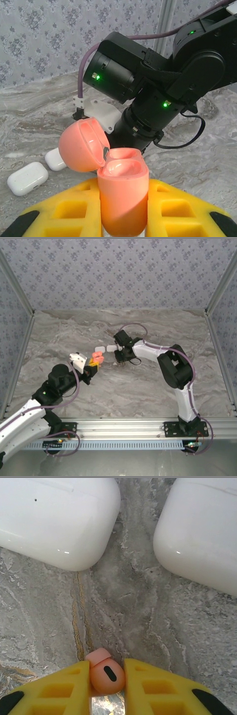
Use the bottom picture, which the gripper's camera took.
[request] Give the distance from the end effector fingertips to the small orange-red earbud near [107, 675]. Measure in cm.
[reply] 1.2 cm
